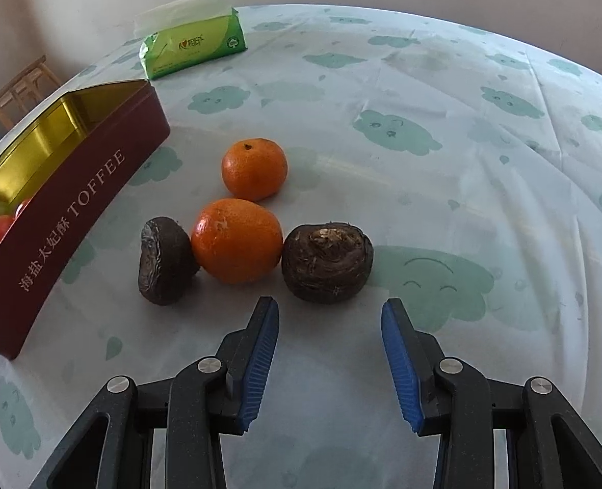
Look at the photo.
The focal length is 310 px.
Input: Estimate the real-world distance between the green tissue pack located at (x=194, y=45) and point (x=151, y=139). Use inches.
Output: Roughly 7.0 in.
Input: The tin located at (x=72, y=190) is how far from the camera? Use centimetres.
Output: Roughly 16.5 cm.
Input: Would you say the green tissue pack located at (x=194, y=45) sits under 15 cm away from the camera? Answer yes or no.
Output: No.
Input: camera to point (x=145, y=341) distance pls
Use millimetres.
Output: Roughly 137 mm.
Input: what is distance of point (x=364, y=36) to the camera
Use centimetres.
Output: Roughly 33.1 cm.
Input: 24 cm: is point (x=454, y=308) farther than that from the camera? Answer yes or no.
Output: No.
